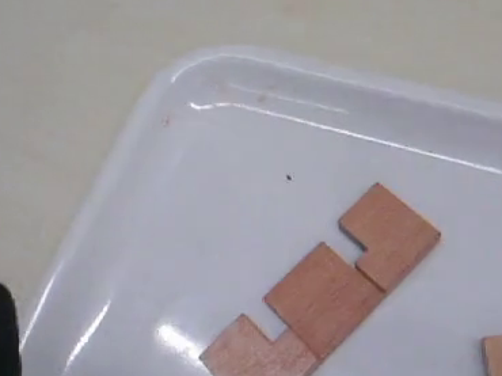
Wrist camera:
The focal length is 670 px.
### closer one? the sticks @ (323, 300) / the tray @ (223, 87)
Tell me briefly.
Of the sticks @ (323, 300) and the tray @ (223, 87), the camera is closer to the sticks.

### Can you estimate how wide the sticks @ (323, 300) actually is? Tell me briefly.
The breadth of the sticks @ (323, 300) is about 1.1 inches.

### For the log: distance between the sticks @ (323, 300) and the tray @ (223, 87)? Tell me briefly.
The distance separating the sticks @ (323, 300) and the tray @ (223, 87) is roughly 3.4 inches.

